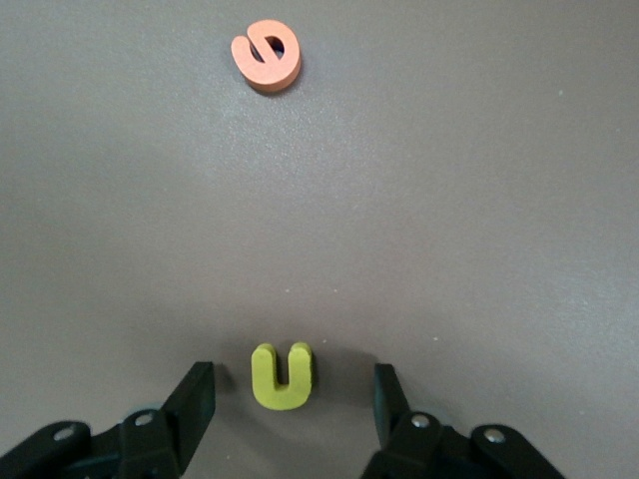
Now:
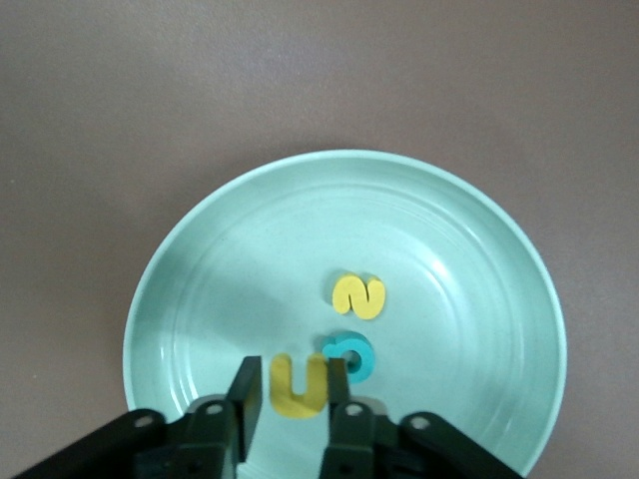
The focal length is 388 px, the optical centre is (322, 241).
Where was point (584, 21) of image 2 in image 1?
out of view
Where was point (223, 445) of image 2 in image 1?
on the gripper
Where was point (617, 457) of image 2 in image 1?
out of view
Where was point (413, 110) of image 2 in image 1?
out of view
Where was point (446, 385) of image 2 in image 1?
out of view
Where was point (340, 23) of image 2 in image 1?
out of view
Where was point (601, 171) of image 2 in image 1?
out of view
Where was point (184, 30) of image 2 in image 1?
out of view
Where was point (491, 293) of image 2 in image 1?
out of view
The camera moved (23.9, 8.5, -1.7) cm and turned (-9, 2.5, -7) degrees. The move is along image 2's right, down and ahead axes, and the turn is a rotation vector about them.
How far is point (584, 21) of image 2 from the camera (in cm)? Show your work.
Same point in image 1: out of view, so can't triangulate
Estimated depth ≈ 17.8 cm
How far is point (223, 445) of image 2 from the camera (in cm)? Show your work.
Same point in image 1: it moves with the camera, so can't triangulate
Estimated depth ≈ 9.8 cm
